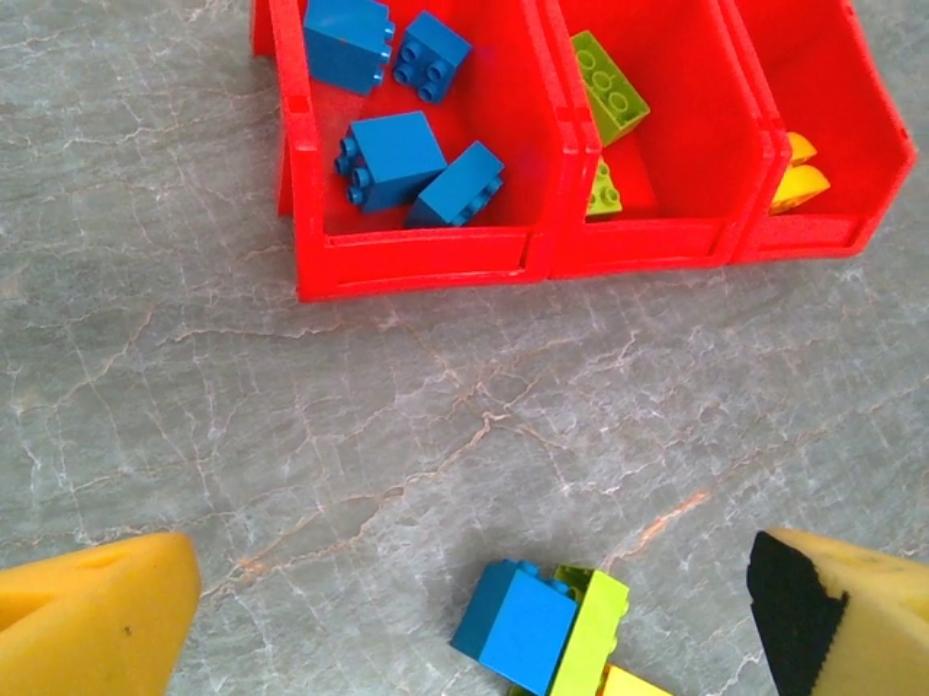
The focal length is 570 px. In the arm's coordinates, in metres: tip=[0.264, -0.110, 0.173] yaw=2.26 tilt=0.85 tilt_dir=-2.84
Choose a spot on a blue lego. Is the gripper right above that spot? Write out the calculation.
Blue lego: at (514, 630)
Spot straight below the gripper: (315, 545)
Offset right in the picture ≈ 0.075 m
Offset up in the picture ≈ -0.032 m
Picture right, in the arm's axes = (cos(yaw), sin(yaw)) = (cos(2.26), sin(2.26)) = (-0.636, 0.772)
Picture up, in the arm's axes = (-sin(yaw), cos(yaw)) = (-0.772, -0.636)
Move = offset right × picture right + offset up × picture up = 0.075 × (-0.636, 0.772) + (-0.032) × (-0.772, -0.636) = (-0.023, 0.078) m
New position = tip + move = (0.264, -0.110) + (-0.023, 0.078) = (0.241, -0.032) m
Distance to move = √((-0.023)² + 0.078²) = 0.081 m
Lined up (within 0.02 m)? 0.081 ≥ 0.02, so no
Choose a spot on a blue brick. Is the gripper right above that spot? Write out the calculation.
Blue brick: at (466, 187)
Spot straight below the gripper: (315, 545)
Offset right in the picture ≈ 0.054 m
Offset up in the picture ≈ 0.161 m
Picture right, in the arm's axes = (cos(yaw), sin(yaw)) = (cos(2.26), sin(2.26)) = (-0.636, 0.772)
Picture up, in the arm's axes = (-sin(yaw), cos(yaw)) = (-0.772, -0.636)
Move = offset right × picture right + offset up × picture up = 0.054 × (-0.636, 0.772) + 0.161 × (-0.772, -0.636) = (-0.159, -0.061) m
New position = tip + move = (0.264, -0.110) + (-0.159, -0.061) = (0.105, -0.171) m
Distance to move = √((-0.159)² + (-0.061)²) = 0.170 m
Lined up (within 0.02 m)? 0.170 ≥ 0.02, so no
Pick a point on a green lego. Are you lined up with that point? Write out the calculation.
Green lego: at (617, 108)
Spot straight below the gripper: (315, 545)
Offset right in the picture ≈ 0.159 m
Offset up in the picture ≈ 0.250 m
Picture right, in the arm's axes = (cos(yaw), sin(yaw)) = (cos(2.26), sin(2.26)) = (-0.636, 0.772)
Picture up, in the arm's axes = (-sin(yaw), cos(yaw)) = (-0.772, -0.636)
Move = offset right × picture right + offset up × picture up = 0.159 × (-0.636, 0.772) + 0.250 × (-0.772, -0.636) = (-0.294, -0.036) m
New position = tip + move = (0.264, -0.110) + (-0.294, -0.036) = (-0.030, -0.146) m
Distance to move = √((-0.294)² + (-0.036)²) = 0.296 m
Lined up (within 0.02 m)? 0.296 ≥ 0.02, so no
